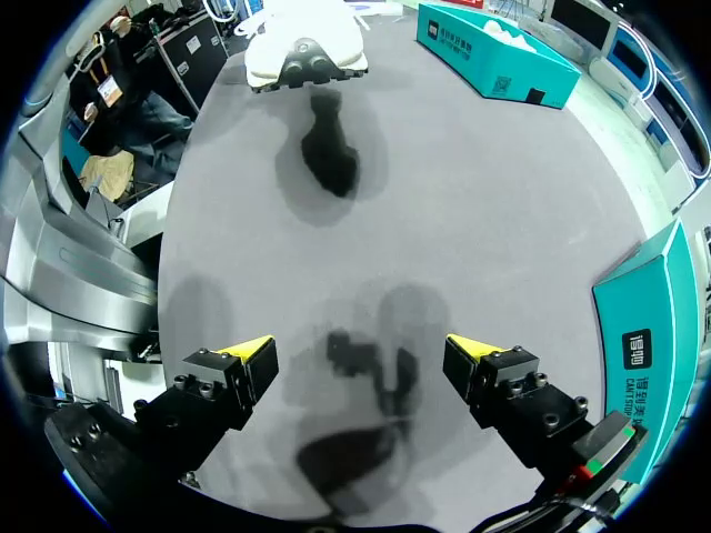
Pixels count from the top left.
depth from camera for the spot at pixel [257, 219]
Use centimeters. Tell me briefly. The spot at pixel [257, 219] sits about 27.6 centimeters away.
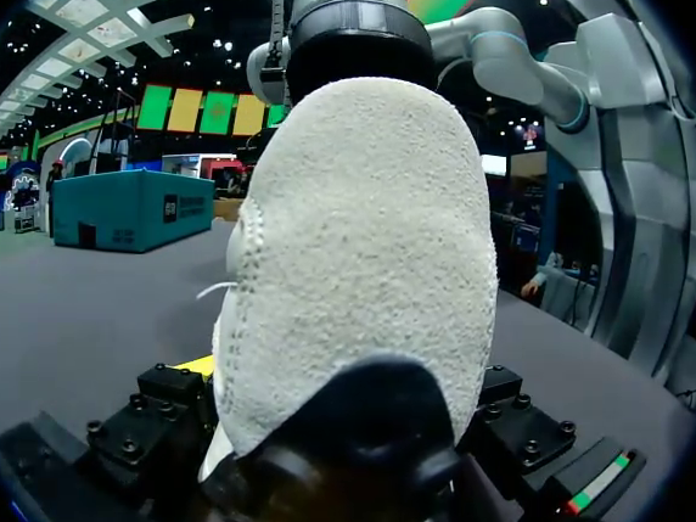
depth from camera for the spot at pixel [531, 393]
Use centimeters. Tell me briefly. The spot at pixel [531, 393] sits about 12.4 centimeters away.
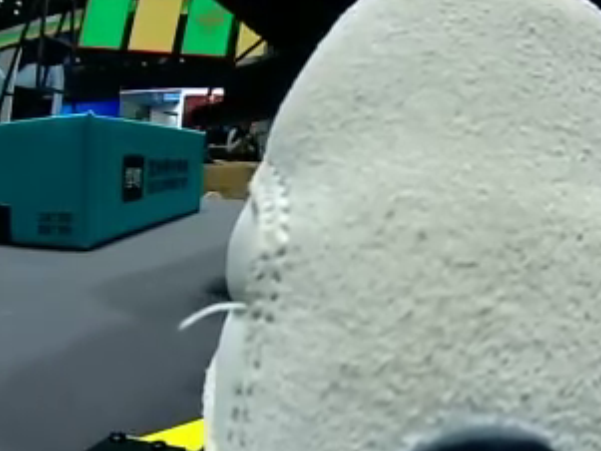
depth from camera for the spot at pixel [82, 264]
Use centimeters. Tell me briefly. The spot at pixel [82, 264] sits about 36.9 centimeters away.
